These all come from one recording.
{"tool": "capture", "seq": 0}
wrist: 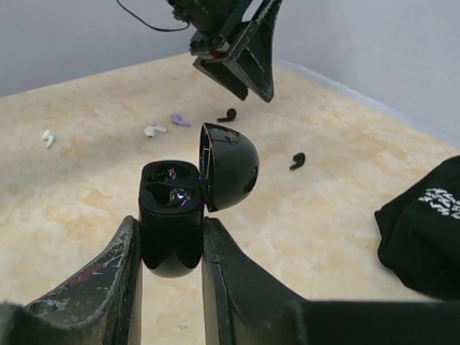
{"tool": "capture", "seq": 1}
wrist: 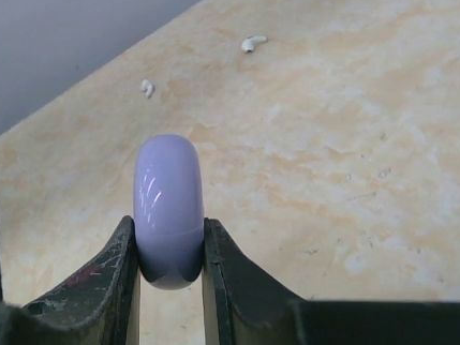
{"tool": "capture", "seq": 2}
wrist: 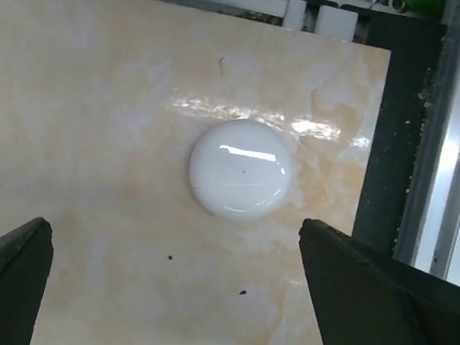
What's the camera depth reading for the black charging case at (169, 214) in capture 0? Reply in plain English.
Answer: It's roughly 12.4 cm from the lens.
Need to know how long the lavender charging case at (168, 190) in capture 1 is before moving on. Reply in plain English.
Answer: My estimate is 4.6 cm.
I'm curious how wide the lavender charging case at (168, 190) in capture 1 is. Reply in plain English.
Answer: That'd be about 2.0 cm.
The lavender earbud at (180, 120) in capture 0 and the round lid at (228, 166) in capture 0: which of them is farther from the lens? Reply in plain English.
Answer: It's the lavender earbud.
